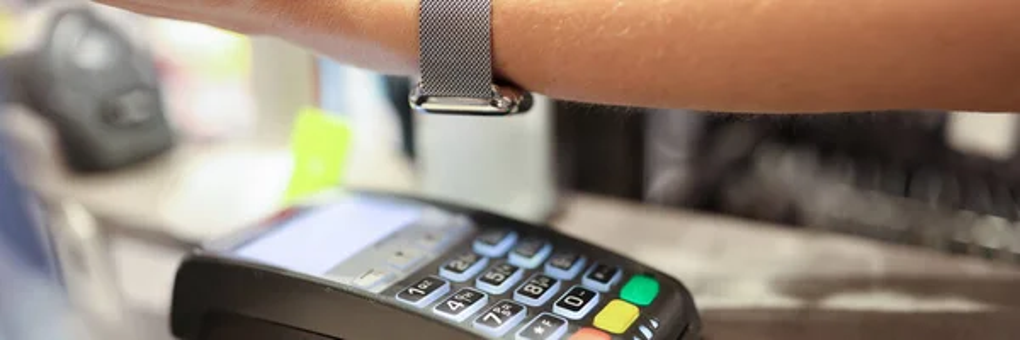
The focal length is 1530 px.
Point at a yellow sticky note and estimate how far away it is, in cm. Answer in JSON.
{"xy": [318, 153], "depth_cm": 124.5}
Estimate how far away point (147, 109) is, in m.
1.371
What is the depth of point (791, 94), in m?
0.920
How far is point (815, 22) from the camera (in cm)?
89.5
